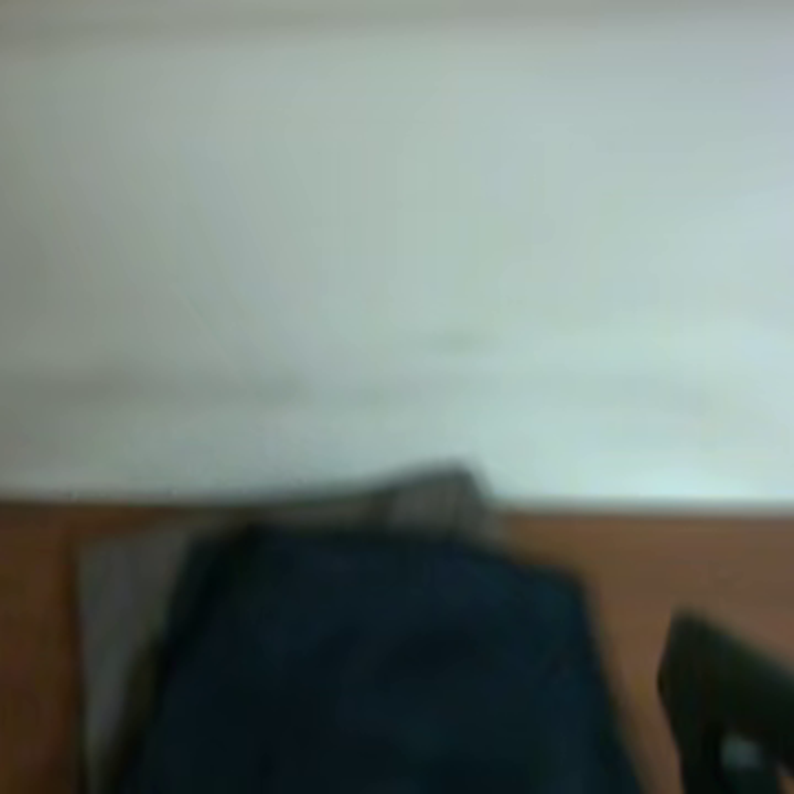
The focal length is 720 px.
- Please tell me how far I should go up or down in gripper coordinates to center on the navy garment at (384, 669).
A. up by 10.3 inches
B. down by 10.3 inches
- B. down by 10.3 inches
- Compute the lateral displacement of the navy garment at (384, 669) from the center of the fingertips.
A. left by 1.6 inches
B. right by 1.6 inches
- B. right by 1.6 inches
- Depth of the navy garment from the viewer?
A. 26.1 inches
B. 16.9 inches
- B. 16.9 inches
